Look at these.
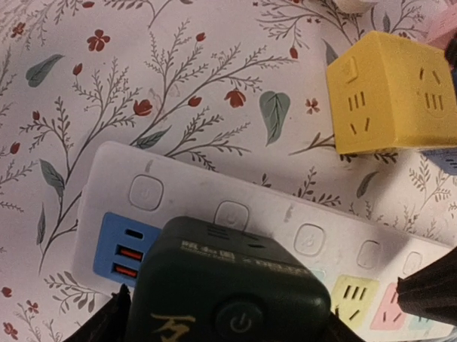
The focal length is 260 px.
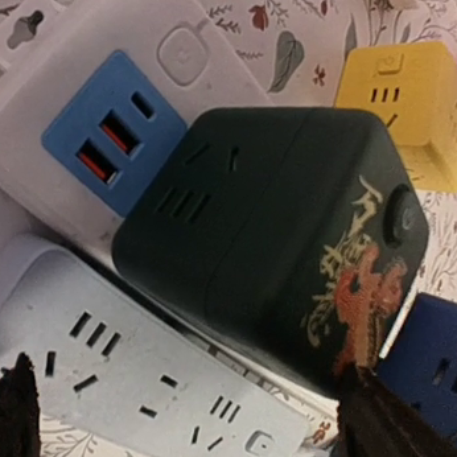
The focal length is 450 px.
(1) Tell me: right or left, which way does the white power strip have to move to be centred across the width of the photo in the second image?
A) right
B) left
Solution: A)
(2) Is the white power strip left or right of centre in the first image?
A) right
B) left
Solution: A)
